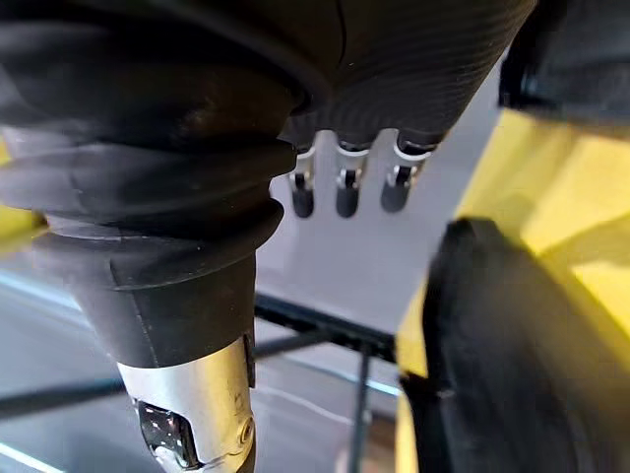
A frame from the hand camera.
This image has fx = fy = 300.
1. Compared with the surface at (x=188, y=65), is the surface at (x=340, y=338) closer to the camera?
nope
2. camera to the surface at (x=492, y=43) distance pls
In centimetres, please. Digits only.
6.7
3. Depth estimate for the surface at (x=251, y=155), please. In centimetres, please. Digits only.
5.8
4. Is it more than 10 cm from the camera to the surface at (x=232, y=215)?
nope
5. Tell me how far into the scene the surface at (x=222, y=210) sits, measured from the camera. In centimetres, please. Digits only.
6.1
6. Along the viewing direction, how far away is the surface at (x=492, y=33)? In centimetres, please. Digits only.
6.5
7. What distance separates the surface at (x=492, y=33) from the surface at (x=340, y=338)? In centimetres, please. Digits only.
67.2
